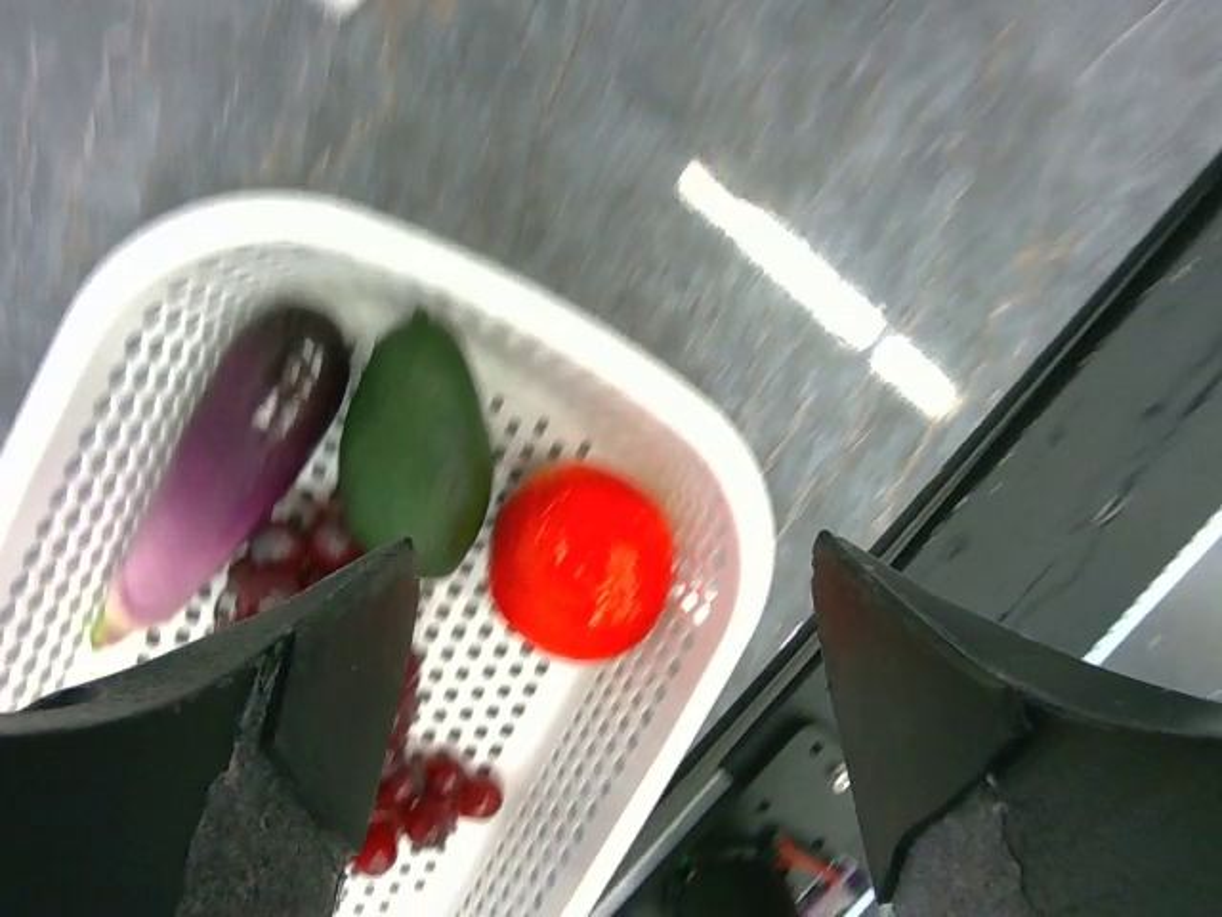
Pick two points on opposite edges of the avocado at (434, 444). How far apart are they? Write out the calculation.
Actual size ≈ 5.4 cm
Edges: (344, 431), (491, 453)
Apparent size = sqrt((491 - 344)^2 + (453 - 431)^2) = 149 px
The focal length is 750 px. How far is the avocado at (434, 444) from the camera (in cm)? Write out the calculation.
Distance from the camera = focal length * actual size / apparent size = 750 * 5.4 / 149 = 27.2 cm
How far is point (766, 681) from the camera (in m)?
0.374
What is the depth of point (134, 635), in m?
0.319
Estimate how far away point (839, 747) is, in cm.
37.2
